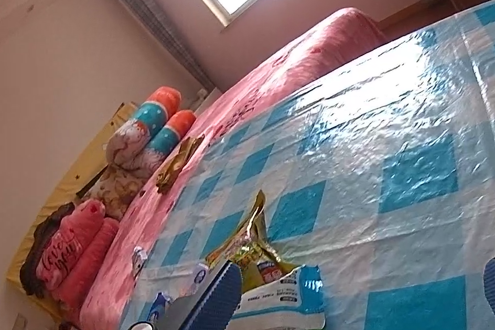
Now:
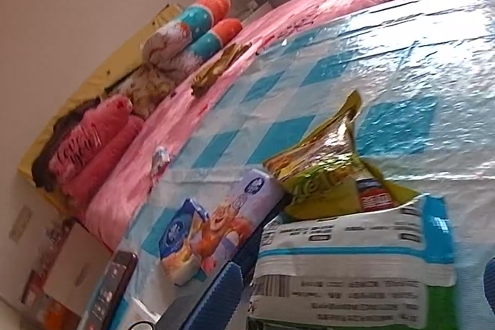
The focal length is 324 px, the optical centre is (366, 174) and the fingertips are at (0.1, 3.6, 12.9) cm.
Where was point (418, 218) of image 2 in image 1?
[294, 284]
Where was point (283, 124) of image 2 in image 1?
[223, 220]
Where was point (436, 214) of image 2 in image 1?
[310, 279]
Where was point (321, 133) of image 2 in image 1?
[239, 229]
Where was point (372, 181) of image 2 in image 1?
[268, 263]
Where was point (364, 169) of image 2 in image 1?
[263, 254]
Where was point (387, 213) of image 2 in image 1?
[273, 284]
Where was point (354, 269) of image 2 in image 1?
[255, 325]
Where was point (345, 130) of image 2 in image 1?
[251, 226]
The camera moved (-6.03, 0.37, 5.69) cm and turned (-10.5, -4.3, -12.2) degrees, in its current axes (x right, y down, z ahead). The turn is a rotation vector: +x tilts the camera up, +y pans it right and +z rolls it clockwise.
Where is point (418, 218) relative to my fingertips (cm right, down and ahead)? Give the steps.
Match in image 1: (294, 284)
Lens distortion: small
With the camera's turn undone = (294, 284) rotated by (10.5, 4.3, 12.2) degrees = (307, 206)
Disparity in x = 307 − 418 = -111 px
Pixels from centre = 307 − 366 = -59 px
Depth = (focal length × move right − pixels from centre × move ahead) ÷ disparity = (324 × (-6.03) − (-59) × 5.69) ÷ (-111) = (-1953.72 − (-335.71)) ÷ (-111) = -1618.01 ÷ (-111) = 14.6 cm
Right of the camera = (x − centre x) × depth ÷ focal length = (418 − 366) × 14.6 ÷ 324 = 2.3 cm
Down from the camera = (y − centre y) × depth ÷ focal length = (218 − 174) × 14.6 ÷ 324 = 2.0 cm
From the fingertips = (right, down, depth) − fingertips = (2.3, 2.0, 14.6) − (0.1, 3.6, 12.9) = (2.2, -1.6, 1.7) cm
Between the fingers? no
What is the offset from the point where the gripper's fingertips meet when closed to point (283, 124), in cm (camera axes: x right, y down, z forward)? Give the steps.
Match in image 1: (223, 220)
Lens distortion: too large to triangulate
Depth ≈ 29.9 cm
Right of the camera ≈ -7.8 cm
Down from the camera ≈ -4.8 cm
From the fingertips = (right, down, depth) − fingertips = (-7.8, -4.8, 29.9) − (0.1, 3.6, 12.9) = (-7.9, -8.4, 17.0) cm
Between the fingers? no
